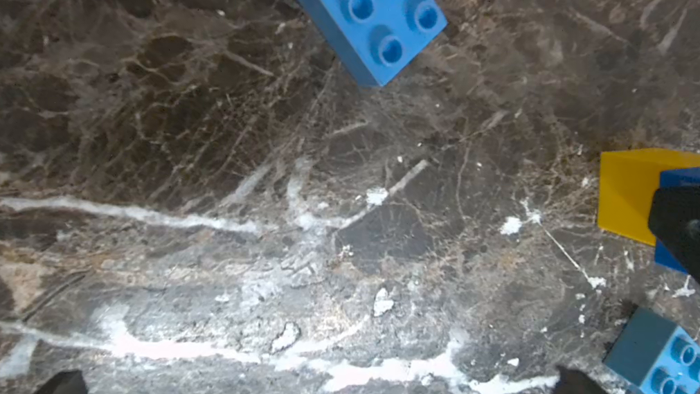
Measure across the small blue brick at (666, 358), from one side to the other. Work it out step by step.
Physical size ≈ 3.2 cm
Edges: (639, 391), (687, 334)
Size in pixels = √((687 − 639)² + (391 − 334)²) = 75 px
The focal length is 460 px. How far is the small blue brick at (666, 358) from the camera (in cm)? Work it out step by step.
Distance from the camera = focal length × physical size ÷ size in pixels = 460 × 3.2 ÷ 75 = 19.6 cm
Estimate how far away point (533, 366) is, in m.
0.206
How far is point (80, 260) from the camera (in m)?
0.147
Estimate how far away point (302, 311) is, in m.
0.171
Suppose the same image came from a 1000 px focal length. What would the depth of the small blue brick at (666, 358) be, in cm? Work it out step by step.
Distance from the camera = focal length × physical size ÷ size in pixels = 1000 × 3.2 ÷ 75 = 42.7 cm
